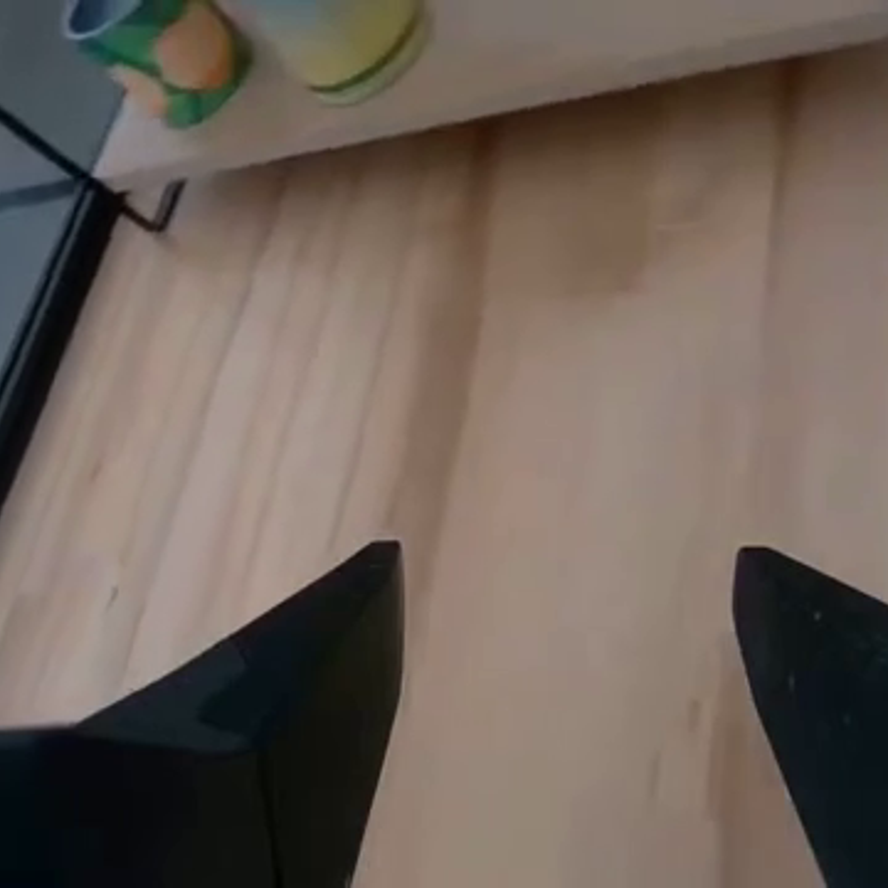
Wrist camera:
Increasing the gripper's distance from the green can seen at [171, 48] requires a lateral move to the right.
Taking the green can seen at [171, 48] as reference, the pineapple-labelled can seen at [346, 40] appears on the right side in the photo.
